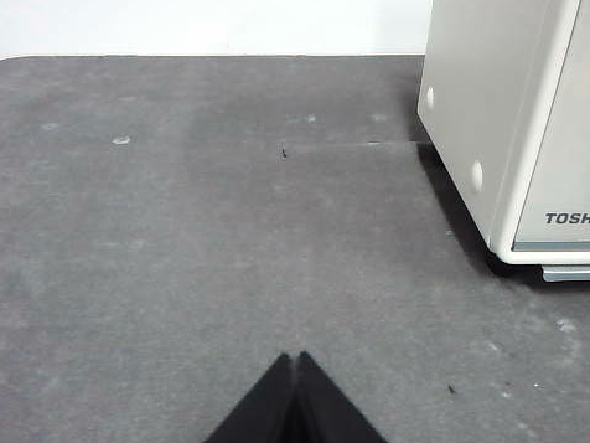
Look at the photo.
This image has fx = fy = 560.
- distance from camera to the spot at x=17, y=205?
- The camera is 40.3 centimetres from the spot at x=17, y=205.
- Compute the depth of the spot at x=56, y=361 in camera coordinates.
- Maybe 27.9 centimetres.
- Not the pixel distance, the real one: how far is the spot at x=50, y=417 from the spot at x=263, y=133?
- Around 32.1 centimetres, point to point.
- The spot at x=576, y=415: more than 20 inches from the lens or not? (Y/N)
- N
